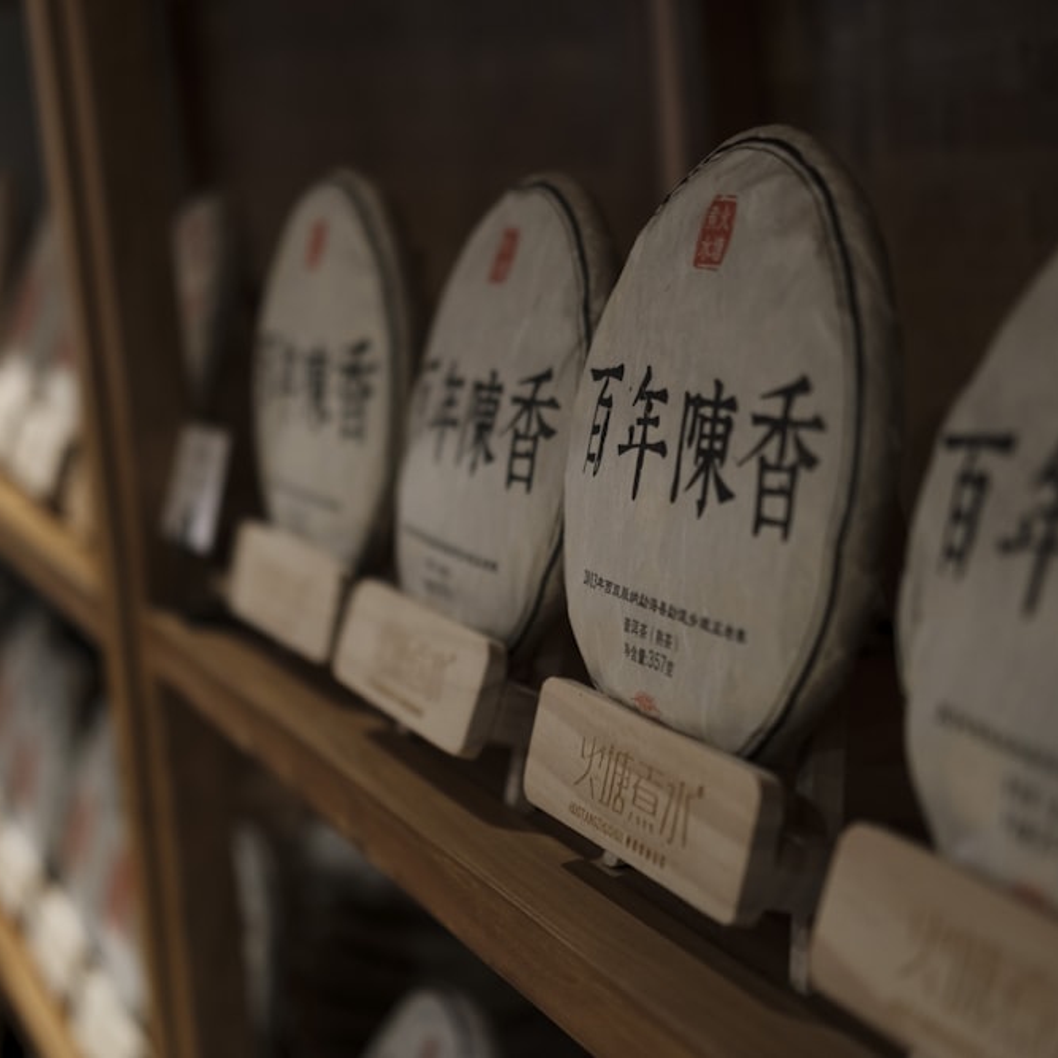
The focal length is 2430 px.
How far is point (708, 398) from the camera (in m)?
0.727
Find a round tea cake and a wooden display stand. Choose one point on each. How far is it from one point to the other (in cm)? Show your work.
Round tea cake: pixel (736, 449), depth: about 71.3 cm
Wooden display stand: pixel (671, 806), depth: about 71.1 cm
Offset across the image: about 10.6 cm
Depth offset = 71.3 - 71.1 = 0.2 cm
Straight-line distance = sqrt(offset across the image^2 + depth offset^2) = sqrt(10.6^2 + 0.2^2) = 10.6 cm
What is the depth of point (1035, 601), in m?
0.615
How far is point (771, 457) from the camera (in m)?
0.697
